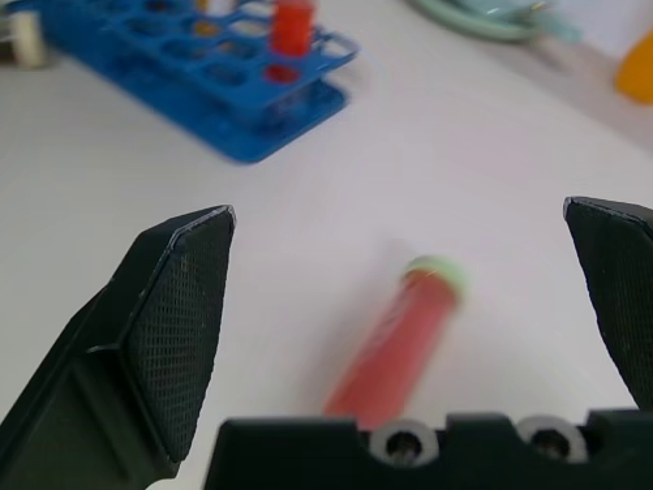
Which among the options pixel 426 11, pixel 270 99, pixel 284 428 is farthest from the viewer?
pixel 426 11

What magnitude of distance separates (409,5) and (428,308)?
48.8 cm

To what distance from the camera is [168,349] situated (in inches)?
2.91

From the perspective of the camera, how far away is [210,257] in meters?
0.093

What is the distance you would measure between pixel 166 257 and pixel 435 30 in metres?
0.580

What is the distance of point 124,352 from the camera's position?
0.208 ft

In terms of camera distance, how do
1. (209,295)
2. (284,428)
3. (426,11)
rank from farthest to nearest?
(426,11), (209,295), (284,428)

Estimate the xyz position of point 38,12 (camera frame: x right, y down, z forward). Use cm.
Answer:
(-21.3, -17.3, 37.8)

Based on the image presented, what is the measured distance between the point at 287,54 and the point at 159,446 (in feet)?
1.034

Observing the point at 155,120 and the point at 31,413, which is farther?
the point at 155,120

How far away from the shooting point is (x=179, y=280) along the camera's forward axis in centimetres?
7.8

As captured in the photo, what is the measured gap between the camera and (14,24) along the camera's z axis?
13.64 inches

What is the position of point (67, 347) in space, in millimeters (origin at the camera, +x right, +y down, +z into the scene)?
(-31, 12, 63)

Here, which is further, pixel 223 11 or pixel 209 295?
pixel 223 11

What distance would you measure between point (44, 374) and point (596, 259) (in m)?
0.089

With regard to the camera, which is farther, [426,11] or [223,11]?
[426,11]

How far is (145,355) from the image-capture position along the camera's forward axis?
0.068 metres

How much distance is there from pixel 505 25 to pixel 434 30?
86 mm

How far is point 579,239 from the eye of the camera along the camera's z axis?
99 millimetres

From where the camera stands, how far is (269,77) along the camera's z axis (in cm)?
35.0

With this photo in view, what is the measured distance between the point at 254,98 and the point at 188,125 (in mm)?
57

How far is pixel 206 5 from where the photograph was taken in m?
0.363

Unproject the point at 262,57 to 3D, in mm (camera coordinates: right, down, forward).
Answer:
(-43, -125, 338)
